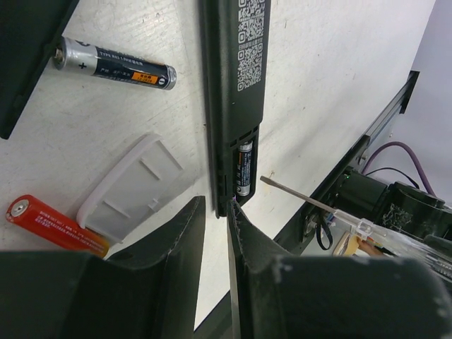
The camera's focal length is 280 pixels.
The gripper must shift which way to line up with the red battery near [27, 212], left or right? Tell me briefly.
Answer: Left, that's it.
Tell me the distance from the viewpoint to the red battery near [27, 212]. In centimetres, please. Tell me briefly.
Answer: Approximately 8.9 centimetres.
